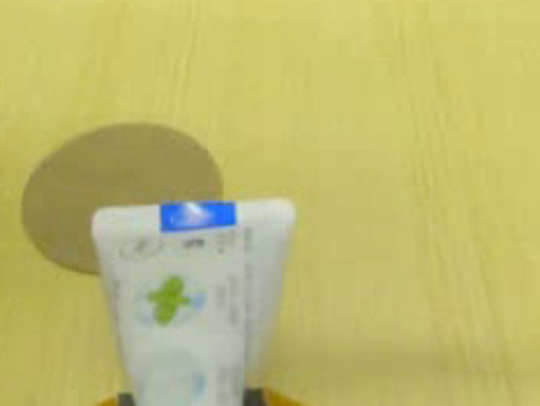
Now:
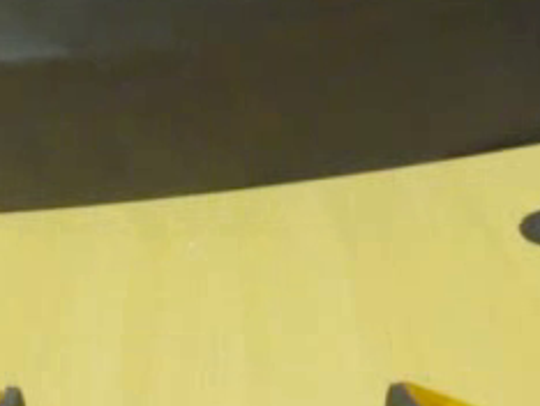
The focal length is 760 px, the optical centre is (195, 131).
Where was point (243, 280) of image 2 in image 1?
out of view
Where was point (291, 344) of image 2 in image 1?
[282, 27]
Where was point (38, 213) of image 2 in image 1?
out of view
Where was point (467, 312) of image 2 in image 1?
[492, 15]
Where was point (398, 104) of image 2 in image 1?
out of view
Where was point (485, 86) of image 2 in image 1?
out of view
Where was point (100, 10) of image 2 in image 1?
out of view
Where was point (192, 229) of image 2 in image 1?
out of view
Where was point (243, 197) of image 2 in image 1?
out of view
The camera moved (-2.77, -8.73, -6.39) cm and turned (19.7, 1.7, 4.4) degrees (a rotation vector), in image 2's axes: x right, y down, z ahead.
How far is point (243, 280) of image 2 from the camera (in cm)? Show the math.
In image 1: out of view, so can't triangulate
Estimated depth ≈ 58.2 cm
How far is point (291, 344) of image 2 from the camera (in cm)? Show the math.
In image 1: (282, 27)
Lens distortion: too large to triangulate
Estimated depth ≈ 50.2 cm
